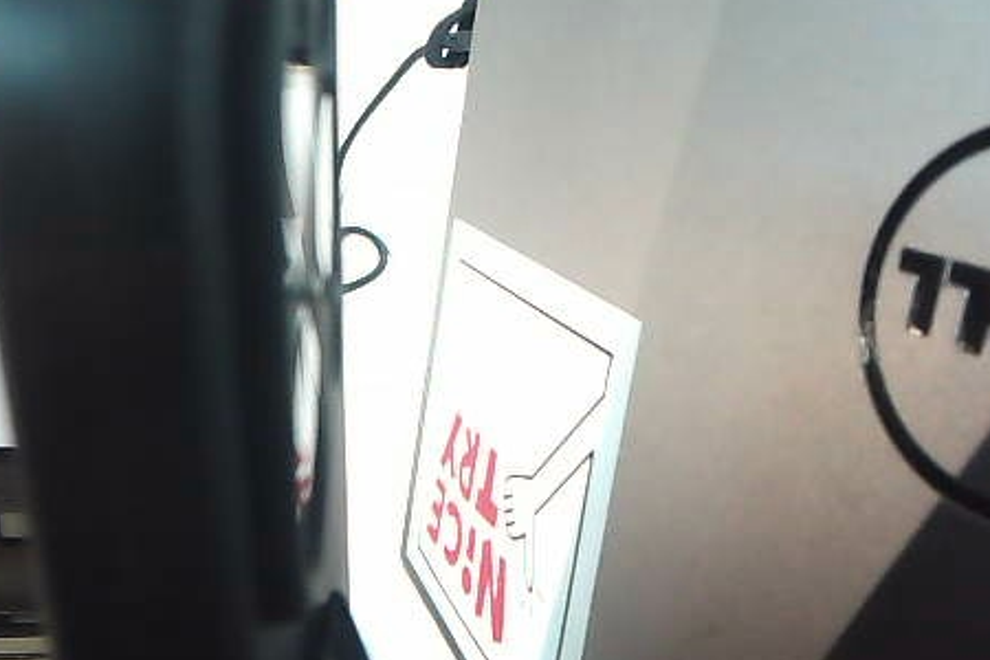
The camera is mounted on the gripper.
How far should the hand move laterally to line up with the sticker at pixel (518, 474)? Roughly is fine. 38 millimeters right
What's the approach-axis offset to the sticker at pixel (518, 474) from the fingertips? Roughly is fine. 89 millimeters
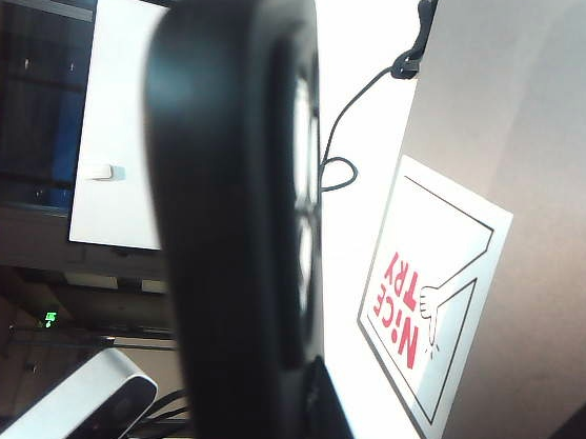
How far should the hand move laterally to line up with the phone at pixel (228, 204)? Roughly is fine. 4 millimeters left
